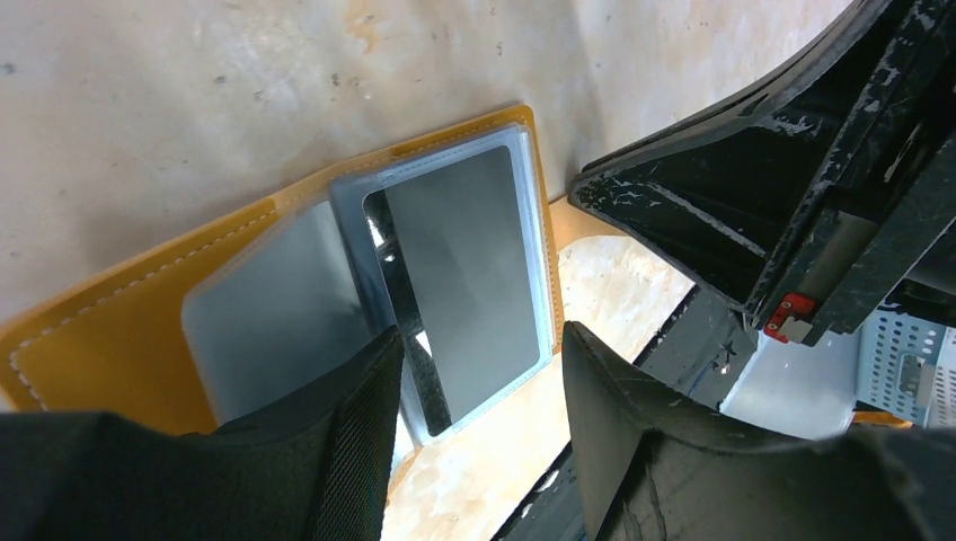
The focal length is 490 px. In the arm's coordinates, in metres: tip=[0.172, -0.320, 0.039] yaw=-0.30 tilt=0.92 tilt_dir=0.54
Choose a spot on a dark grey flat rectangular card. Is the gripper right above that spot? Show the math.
Dark grey flat rectangular card: pixel (462, 260)
Where the gripper would land: (455, 321)
Error right in the image ≈ 0.003 m
Error up in the image ≈ 0.020 m
Image right, in the arm's axes = (cos(yaw), sin(yaw)) = (cos(-0.30), sin(-0.30)) = (0.955, -0.296)
Image up, in the arm's axes = (-sin(yaw), cos(yaw)) = (0.296, 0.955)
Move = error right × image right + error up × image up = 0.003 × (0.955, -0.296) + 0.020 × (0.296, 0.955) = (0.009, 0.018) m
Goal = tip + move = (0.172, -0.320) + (0.009, 0.018) = (0.181, -0.302) m
Distance to move = √(0.009² + 0.018²) = 0.02012 m
Lined up (within 0.02 m)? 0.02012 ≥ 0.02, so no
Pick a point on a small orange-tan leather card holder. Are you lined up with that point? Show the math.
Small orange-tan leather card holder: pixel (102, 338)
Where the gripper would land: (455, 321)
Error right in the image ≈ -0.090 m
Error up in the image ≈ 0.014 m (as if seen from straight overhead; perspective puts the point's pixel below the landing spot)
Image right, in the arm's axes = (cos(yaw), sin(yaw)) = (cos(-0.30), sin(-0.30)) = (0.955, -0.296)
Image up, in the arm's axes = (-sin(yaw), cos(yaw)) = (0.296, 0.955)
Move = error right × image right + error up × image up = -0.090 × (0.955, -0.296) + 0.014 × (0.296, 0.955) = (-0.082, 0.040) m
Goal = tip + move = (0.172, -0.320) + (-0.082, 0.040) = (0.090, -0.280) m
Distance to move = √((-0.082)² + 0.040²) = 0.091 m
Lined up (within 0.02 m)? 0.091 ≥ 0.02, so no
